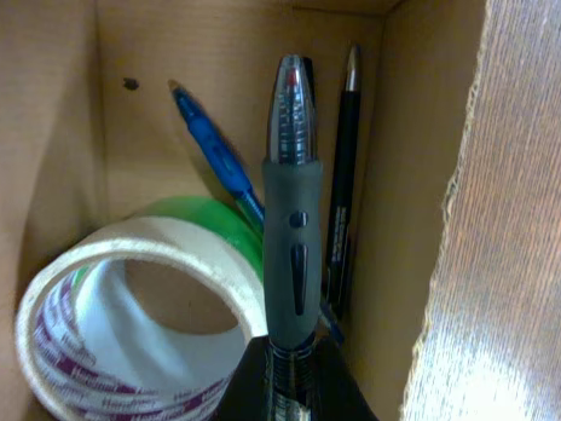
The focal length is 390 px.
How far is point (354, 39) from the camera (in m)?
0.18
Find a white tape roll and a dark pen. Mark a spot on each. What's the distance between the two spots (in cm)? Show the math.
White tape roll: pixel (127, 376), depth ≈ 17.7 cm
Dark pen: pixel (337, 248), depth ≈ 20.5 cm
Offset in the image plane ≈ 11.3 cm
Depth offset = 20.5 - 17.7 = 2.8 cm
Distance = sqrt(offset in the image plane^2 + depth offset^2) = sqrt(11.3^2 + 2.8^2) = 11.6 cm
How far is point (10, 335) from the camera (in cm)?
14.5
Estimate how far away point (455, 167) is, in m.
0.10
